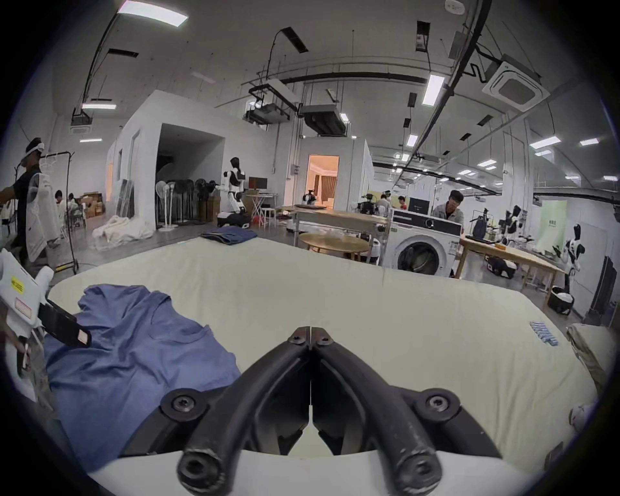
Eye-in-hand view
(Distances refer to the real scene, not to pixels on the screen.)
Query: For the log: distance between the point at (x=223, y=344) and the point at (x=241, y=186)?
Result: 393.3cm
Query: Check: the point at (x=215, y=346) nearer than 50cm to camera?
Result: yes
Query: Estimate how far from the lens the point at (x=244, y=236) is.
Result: 98.1cm
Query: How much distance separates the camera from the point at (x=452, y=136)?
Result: 603.9cm
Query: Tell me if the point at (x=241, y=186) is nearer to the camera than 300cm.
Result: no
